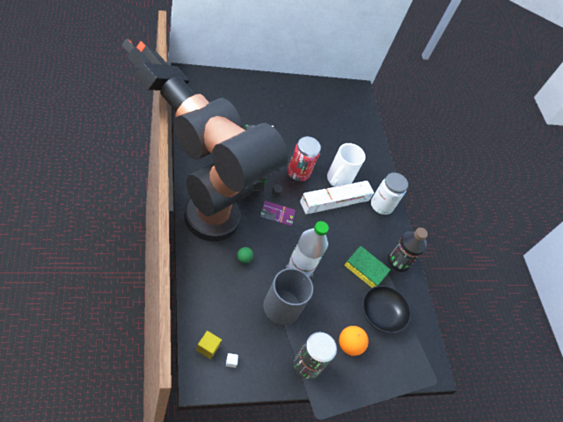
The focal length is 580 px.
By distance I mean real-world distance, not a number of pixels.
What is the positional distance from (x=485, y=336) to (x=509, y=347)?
113 mm

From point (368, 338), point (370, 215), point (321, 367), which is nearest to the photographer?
point (321, 367)

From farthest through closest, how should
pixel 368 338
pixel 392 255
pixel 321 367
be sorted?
pixel 392 255 → pixel 368 338 → pixel 321 367

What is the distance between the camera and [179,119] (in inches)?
50.69

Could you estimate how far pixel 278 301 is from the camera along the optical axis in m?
1.280

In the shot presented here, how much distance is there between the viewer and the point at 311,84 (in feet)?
6.046

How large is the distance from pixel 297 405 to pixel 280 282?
91.0cm

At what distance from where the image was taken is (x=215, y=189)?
1296 millimetres

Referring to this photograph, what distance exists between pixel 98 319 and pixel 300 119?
1053 mm

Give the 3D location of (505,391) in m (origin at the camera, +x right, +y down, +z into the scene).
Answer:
(0.899, 0.726, 2.316)

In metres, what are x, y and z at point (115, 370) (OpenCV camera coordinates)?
(-0.580, 0.558, 2.017)

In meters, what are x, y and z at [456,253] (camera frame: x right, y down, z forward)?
(0.803, 0.196, 2.650)

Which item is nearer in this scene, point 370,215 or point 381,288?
point 381,288

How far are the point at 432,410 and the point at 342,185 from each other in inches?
43.80

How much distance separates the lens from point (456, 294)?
2.524 metres

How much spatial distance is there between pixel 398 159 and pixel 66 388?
6.019ft

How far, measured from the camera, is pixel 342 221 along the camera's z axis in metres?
1.566

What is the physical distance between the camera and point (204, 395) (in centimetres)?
122.7

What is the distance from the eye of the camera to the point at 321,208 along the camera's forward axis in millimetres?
1559

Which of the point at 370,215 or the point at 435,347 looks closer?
the point at 435,347

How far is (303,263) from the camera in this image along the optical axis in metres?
1.350

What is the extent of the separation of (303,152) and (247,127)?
17.6 cm
